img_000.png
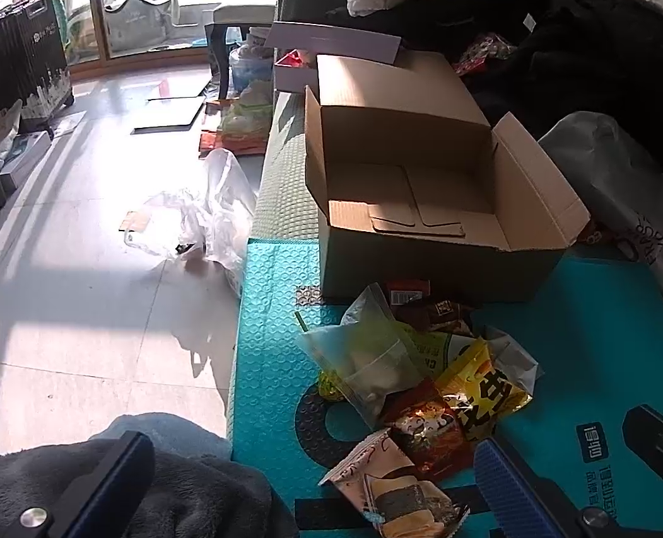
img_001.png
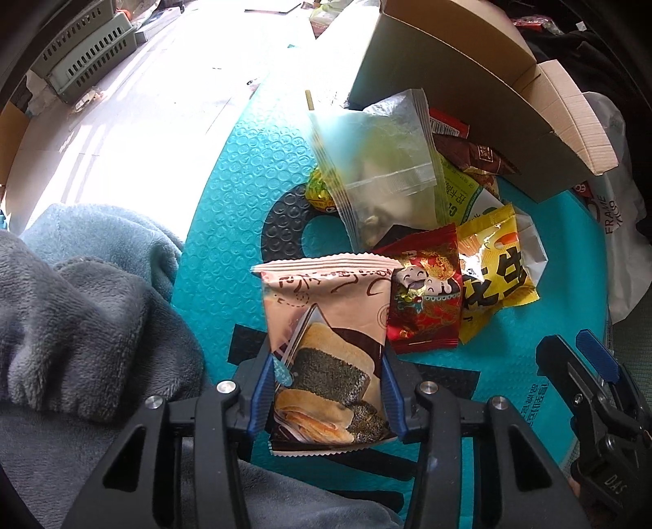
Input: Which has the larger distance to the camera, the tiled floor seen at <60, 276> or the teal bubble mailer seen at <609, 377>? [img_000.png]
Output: the tiled floor
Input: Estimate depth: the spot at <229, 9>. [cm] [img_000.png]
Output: approx. 107.7 centimetres
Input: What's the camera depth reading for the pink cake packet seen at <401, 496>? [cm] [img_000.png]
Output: approx. 23.1 centimetres
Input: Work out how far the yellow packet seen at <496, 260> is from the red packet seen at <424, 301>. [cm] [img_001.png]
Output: approx. 5.5 centimetres
